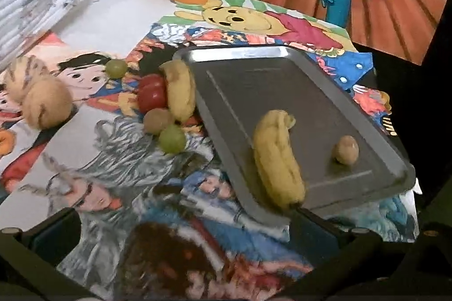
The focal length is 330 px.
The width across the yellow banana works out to 3.6cm.
